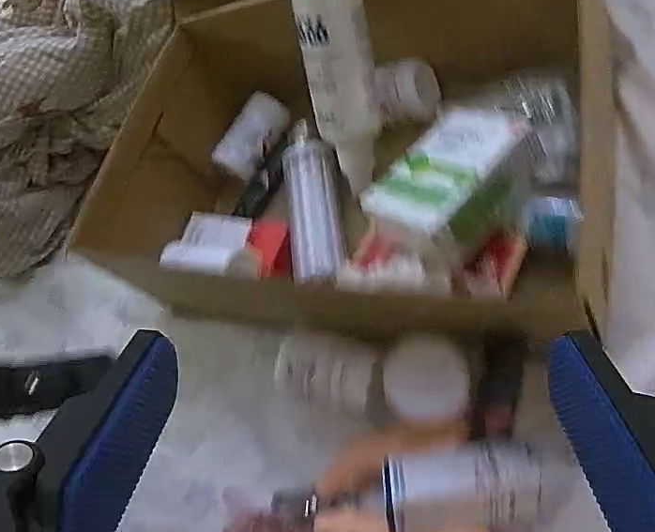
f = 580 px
How long would a straight line from the spot at pixel column 207, row 288 to the spot at pixel column 11, row 53 be? (Unit: inches) 11.1
Is the spot at pixel column 68, row 262 in excess of 9 inches from the lens? Yes.
Which one is deeper in the image, the spot at pixel column 114, row 179 or the spot at pixel column 207, row 288? spot at pixel column 114, row 179
